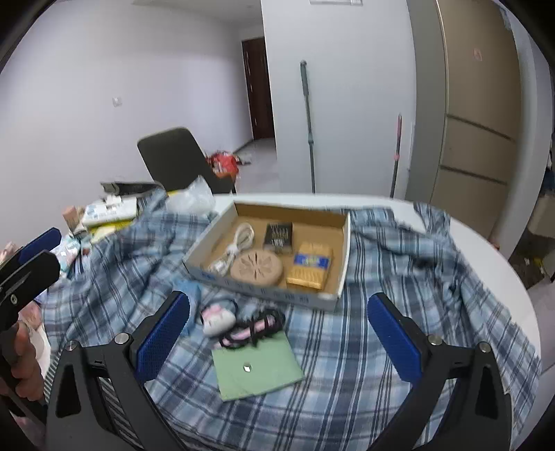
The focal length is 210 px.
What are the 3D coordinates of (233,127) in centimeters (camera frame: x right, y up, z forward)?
(-72.2, 174.8, 322.9)

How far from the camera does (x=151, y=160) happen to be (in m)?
0.95

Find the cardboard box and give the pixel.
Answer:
[342,257]

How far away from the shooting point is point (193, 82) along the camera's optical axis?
6.701 ft

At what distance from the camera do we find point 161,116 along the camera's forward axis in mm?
1732

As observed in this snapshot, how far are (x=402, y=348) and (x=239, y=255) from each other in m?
0.31

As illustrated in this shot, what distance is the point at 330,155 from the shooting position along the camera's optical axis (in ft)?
4.38

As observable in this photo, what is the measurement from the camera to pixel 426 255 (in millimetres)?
275

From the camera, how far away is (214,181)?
1142 millimetres

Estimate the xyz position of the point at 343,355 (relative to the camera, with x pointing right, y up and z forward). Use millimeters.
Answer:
(80, -147, 215)

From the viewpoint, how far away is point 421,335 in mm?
64

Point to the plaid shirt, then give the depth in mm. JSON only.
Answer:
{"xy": [399, 278], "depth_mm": 285}

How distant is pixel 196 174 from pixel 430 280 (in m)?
1.08

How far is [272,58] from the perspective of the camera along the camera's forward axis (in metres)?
1.02

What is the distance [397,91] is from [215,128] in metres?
2.51

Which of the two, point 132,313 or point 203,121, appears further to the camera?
point 203,121

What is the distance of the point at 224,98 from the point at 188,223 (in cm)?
321.4

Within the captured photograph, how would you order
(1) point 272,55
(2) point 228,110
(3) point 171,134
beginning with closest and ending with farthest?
(3) point 171,134
(1) point 272,55
(2) point 228,110

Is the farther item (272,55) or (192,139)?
(272,55)
